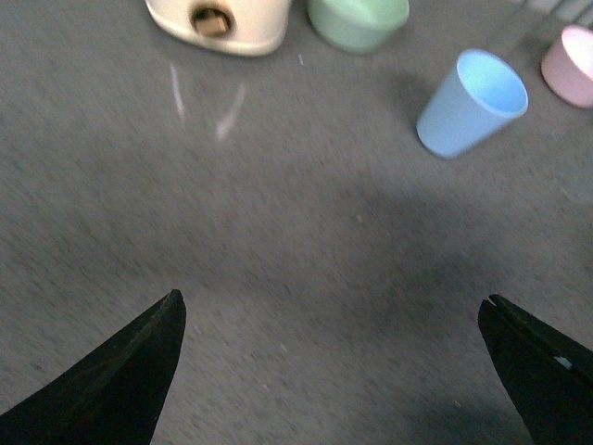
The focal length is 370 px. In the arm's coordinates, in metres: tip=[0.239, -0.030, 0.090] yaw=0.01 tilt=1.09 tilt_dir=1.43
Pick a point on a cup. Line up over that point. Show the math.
Cup: at (466, 102)
Going straight down, the gripper lands at: (229, 387)
Offset right in the picture ≈ 0.170 m
Offset up in the picture ≈ 0.230 m
Picture right, in the arm's axes = (cos(yaw), sin(yaw)) = (cos(0.01), sin(0.01)) = (1.000, 0.010)
Picture up, in the arm's axes = (-sin(yaw), cos(yaw)) = (-0.010, 1.000)
Move = offset right × picture right + offset up × picture up = 0.170 × (1.000, 0.010) + 0.230 × (-0.010, 1.000) = (0.168, 0.232) m
New position = tip + move = (0.239, -0.030) + (0.168, 0.232) = (0.407, 0.202) m
Length of the move = √(0.168² + 0.232²) = 0.286 m
Lined up before moving (within 0.02 m)? 0.286 ≥ 0.02, so no
